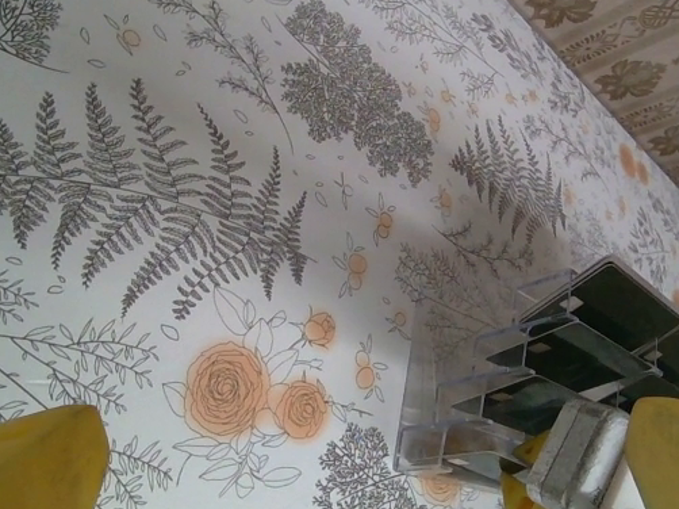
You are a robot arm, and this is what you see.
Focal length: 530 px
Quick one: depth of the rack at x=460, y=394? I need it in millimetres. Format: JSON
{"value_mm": 296}
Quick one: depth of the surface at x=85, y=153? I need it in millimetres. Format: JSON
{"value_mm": 211}
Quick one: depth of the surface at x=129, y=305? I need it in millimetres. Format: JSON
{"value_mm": 213}
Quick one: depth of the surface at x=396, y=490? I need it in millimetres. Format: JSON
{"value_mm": 284}
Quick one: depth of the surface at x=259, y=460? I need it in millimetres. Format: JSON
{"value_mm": 238}
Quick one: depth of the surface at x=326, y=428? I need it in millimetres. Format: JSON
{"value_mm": 263}
